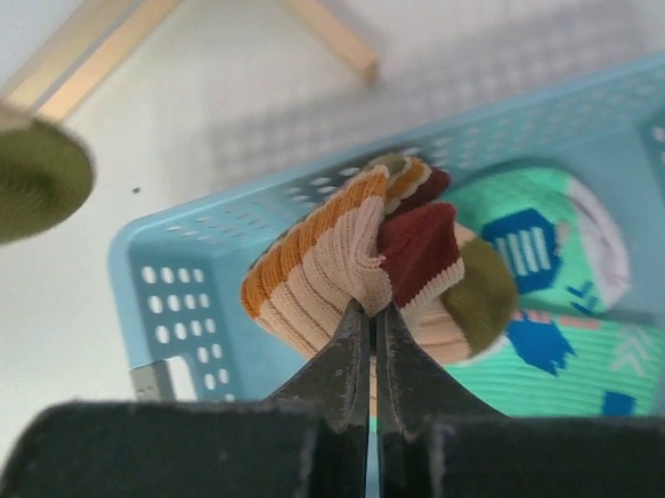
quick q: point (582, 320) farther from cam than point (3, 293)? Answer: No
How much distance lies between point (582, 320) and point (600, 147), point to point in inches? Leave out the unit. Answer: 4.0
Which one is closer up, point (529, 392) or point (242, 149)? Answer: point (529, 392)
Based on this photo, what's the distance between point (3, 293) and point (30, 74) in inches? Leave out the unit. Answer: 5.5
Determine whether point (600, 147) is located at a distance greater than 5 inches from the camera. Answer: Yes
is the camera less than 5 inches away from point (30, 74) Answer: No
